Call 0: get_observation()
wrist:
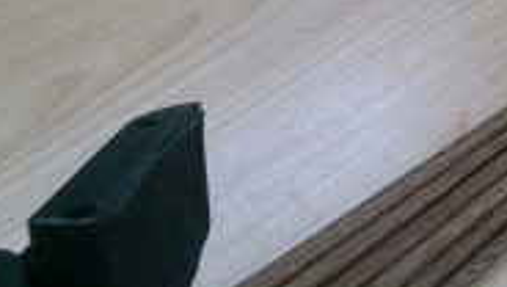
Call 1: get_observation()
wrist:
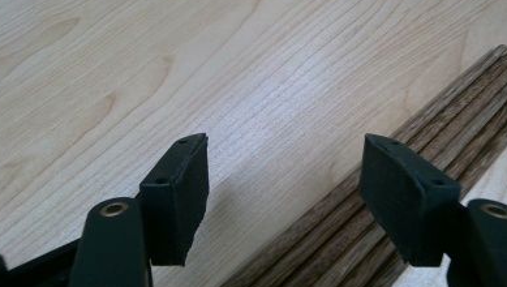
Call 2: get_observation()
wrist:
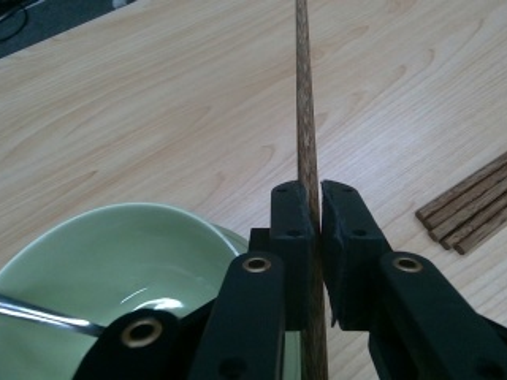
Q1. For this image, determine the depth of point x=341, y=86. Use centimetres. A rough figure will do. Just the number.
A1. 27

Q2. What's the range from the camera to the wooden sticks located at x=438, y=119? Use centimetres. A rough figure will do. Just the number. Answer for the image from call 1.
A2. 12

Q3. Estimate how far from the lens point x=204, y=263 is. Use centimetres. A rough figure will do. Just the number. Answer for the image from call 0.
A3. 18

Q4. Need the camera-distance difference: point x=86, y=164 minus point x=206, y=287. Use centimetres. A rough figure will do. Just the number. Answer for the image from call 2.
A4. 8

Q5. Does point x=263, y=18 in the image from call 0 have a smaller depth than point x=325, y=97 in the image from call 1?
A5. no

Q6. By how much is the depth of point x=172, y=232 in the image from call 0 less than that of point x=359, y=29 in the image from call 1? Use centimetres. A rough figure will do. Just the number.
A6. 6

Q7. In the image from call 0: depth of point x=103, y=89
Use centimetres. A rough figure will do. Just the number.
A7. 21

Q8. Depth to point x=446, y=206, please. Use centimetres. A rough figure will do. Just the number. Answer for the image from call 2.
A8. 21

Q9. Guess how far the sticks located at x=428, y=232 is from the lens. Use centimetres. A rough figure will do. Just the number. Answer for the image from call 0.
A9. 18

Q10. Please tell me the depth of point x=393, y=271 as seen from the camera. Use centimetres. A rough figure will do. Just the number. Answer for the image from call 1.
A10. 10

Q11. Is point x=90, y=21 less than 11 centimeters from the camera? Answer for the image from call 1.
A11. no

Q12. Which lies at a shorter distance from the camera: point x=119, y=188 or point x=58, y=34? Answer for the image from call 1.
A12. point x=119, y=188

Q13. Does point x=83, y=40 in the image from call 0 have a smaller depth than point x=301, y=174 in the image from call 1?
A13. no

